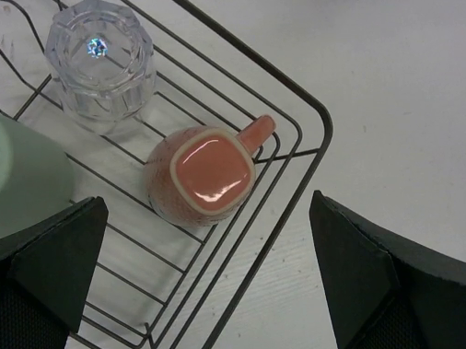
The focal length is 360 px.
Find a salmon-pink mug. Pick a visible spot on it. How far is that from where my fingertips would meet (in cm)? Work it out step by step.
Where the fingertips would meet: at (204, 222), depth: about 14.8 cm
Salmon-pink mug: at (201, 169), depth: about 21.7 cm
Ahead = object depth - fingertip depth = 21.7 - 14.8 = 6.9 cm
Right of the fingertips: about -0.6 cm
Down from the fingertips: about -2.0 cm
Straight-line distance = sqrt(ahead^2 + right^2 + down^2) = sqrt(6.9^2 + (-0.6)^2 + (-2.0)^2) = 7.2 cm
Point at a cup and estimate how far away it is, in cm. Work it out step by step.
Location: (99, 52)
Edge pixels: (82, 1), (122, 120)
Span in pixels = sqrt((122 - 82)^2 + (120 - 1)^2) = 126 px
Physical span: about 8.4 cm
Depth = focal length * physical span / span in pixels = 360 * 8.4 / 126 = 24.0 cm
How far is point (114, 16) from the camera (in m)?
0.225
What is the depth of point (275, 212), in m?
0.360
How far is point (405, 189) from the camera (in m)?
0.402
